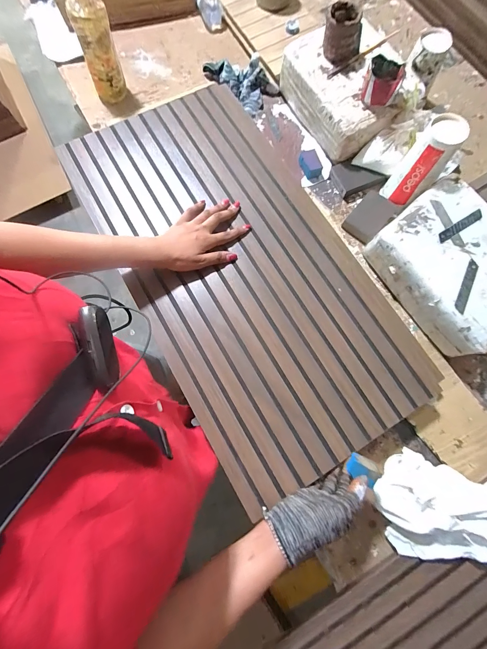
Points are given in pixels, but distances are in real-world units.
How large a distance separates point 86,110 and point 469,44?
0.96 m

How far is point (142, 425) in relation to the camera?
0.775 ft

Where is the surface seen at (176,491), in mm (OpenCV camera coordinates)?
(-53, 133, 226)

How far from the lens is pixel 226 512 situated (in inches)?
19.05

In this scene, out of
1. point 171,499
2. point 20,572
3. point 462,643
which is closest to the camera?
point 20,572

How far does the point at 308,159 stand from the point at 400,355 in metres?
0.48

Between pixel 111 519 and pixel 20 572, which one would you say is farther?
pixel 111 519

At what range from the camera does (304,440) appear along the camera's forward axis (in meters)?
0.45

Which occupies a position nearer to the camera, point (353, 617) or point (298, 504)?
point (298, 504)

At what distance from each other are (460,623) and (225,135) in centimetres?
95.6

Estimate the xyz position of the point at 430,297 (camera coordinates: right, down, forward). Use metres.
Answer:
(0.323, -0.047, 0.492)

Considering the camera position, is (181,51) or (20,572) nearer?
(20,572)

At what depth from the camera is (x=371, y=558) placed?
47.2 cm

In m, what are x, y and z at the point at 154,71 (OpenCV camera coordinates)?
(-0.238, -0.675, 0.759)

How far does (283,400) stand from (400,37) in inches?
35.88

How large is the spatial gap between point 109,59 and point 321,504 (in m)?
0.95

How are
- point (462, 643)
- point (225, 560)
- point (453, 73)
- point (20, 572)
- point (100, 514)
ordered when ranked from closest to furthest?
point (20, 572), point (100, 514), point (225, 560), point (462, 643), point (453, 73)

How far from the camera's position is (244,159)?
0.60 meters

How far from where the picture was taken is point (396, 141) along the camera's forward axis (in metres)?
0.60

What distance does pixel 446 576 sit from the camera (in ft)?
1.48

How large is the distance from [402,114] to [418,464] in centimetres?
67.8

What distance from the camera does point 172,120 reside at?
0.61 m

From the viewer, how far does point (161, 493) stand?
215 millimetres
